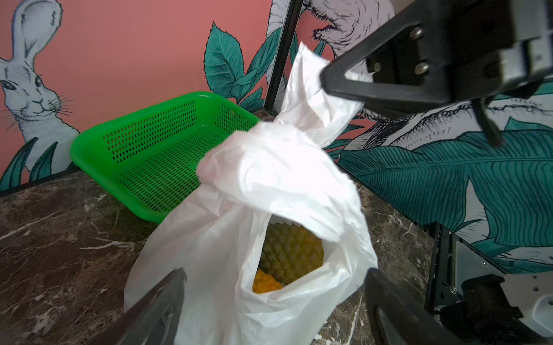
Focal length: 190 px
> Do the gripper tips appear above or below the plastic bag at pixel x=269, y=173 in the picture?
below
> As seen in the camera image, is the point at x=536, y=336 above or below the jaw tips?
below
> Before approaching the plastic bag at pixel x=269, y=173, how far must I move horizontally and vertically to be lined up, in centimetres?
0.1 to the left and 5.6 up
